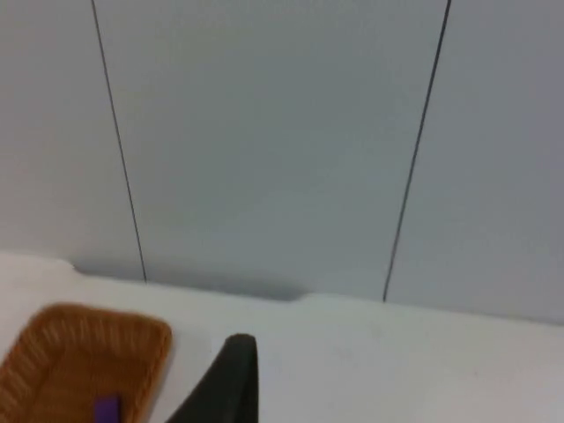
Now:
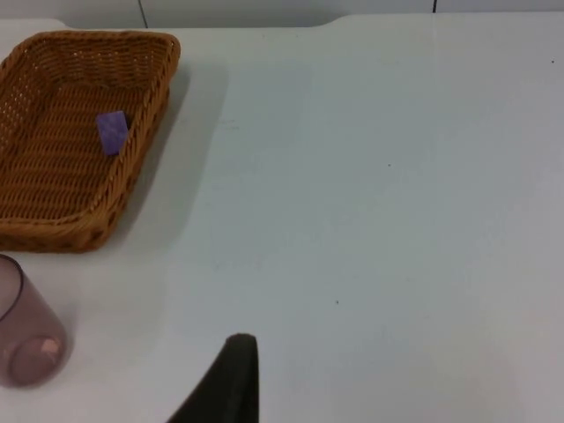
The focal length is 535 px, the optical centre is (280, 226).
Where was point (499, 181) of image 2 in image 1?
out of view
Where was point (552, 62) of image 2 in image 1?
[477, 371]
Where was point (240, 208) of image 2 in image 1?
out of view
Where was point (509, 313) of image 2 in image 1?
out of view
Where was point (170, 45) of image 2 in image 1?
[164, 334]
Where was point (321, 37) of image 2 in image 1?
[291, 315]
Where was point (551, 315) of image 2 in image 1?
out of view
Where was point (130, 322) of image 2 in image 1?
out of view
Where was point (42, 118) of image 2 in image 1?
[45, 384]
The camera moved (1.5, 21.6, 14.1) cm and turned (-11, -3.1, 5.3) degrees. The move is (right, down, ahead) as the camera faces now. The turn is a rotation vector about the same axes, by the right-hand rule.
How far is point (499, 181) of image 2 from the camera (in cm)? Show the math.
Match in image 1: out of view, so can't triangulate
Depth by eye ≈ 50.9 cm
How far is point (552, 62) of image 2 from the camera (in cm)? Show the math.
Match in image 1: (477, 371)
Lens distortion: small
Corrected for the turn = (477, 371) rotated by (11, 3.1, -5.3) degrees = (512, 247)
Parallax in y = 247 − 62 = 185 px
Pixels from centre = 247 − 226 = 21 px
Depth = (focal length × move down − pixels from centre × move ahead) / parallax = (535 × 21.6 − 21 × 14.1) / 185 = (11556 − 296.1) / 185 = 11259.9 / 185 = 60.9 cm
